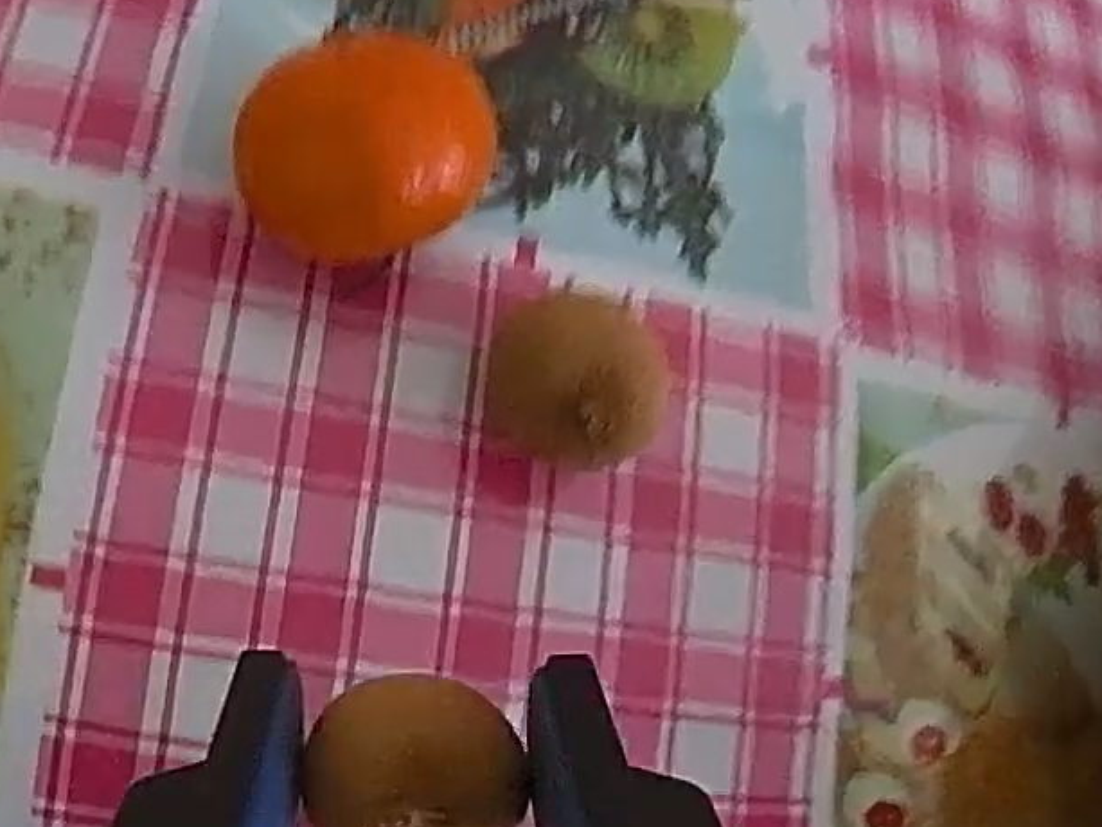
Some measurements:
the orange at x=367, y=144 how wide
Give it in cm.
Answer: approximately 3.7 centimeters
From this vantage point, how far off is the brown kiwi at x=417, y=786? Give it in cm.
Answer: approximately 11.3 centimeters
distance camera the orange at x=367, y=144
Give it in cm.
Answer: approximately 14.4 centimeters
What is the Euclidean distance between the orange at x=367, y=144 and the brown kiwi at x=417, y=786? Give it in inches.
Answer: approximately 3.2 inches
